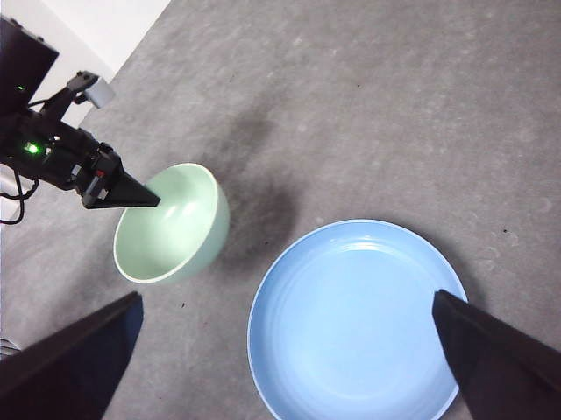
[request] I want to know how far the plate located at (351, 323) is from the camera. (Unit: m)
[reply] About 0.363 m.
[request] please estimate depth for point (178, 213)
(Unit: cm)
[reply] About 45.4 cm.
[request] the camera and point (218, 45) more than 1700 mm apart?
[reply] Nope.
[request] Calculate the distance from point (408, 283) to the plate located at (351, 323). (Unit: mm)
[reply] About 64 mm.
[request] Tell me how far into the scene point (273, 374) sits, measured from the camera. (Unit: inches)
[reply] About 14.0 in.
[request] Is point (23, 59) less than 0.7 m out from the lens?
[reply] Yep.
